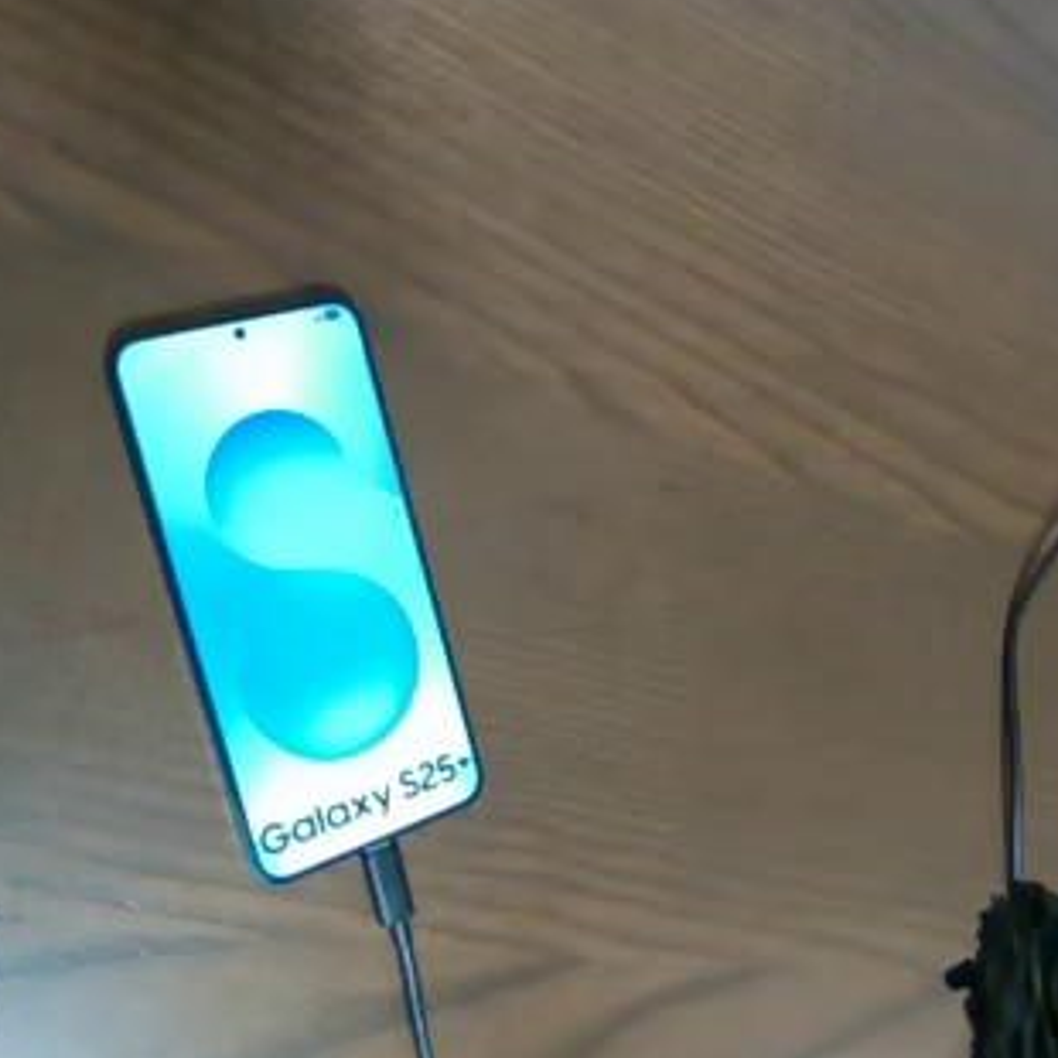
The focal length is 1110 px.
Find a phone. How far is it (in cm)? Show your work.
Location: (244, 377)
Opposite edges: (222, 305), (375, 840)
Apparent span = √((375 − 222)² + (840 − 305)²) = 556 px
Real span ≈ 16.0 cm
Distance = focal length × real span / apparent span = 1110 × 16.0 / 556 = 31.9 cm
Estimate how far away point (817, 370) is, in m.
0.42
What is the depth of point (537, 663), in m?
0.36
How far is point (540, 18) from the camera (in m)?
0.37
